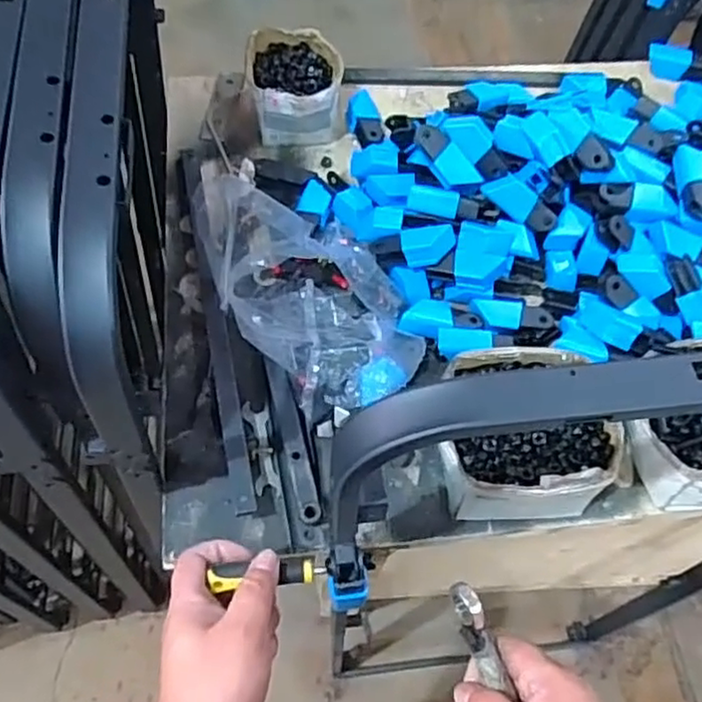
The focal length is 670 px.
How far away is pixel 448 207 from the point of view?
0.72 metres

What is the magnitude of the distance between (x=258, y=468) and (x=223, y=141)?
42.4 centimetres

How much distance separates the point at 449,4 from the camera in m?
2.34

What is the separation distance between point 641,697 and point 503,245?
0.97 meters

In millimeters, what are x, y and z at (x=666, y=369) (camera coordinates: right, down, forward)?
(165, 10, 351)

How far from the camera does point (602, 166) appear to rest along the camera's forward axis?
0.71 m

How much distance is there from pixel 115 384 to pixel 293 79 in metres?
0.53

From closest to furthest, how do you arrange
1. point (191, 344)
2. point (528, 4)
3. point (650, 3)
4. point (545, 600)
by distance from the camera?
point (191, 344)
point (650, 3)
point (545, 600)
point (528, 4)

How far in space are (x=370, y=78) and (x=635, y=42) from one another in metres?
0.42

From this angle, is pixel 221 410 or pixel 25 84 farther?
pixel 221 410

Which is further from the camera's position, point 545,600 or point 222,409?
point 545,600

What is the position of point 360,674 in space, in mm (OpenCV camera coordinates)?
(17, 586, 1213)

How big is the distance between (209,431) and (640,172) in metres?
0.54

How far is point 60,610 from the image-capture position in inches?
48.14

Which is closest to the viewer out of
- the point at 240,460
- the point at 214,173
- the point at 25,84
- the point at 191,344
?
the point at 25,84

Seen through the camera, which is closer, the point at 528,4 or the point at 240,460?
the point at 240,460

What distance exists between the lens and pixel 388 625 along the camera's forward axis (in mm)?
1239

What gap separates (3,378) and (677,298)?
0.62 m

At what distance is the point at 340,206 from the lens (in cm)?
75.8

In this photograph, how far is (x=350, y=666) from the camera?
1.22m

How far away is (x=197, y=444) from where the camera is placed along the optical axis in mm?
624

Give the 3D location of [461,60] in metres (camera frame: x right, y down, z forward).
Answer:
(0.387, -1.017, 2.348)

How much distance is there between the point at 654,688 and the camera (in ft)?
4.03
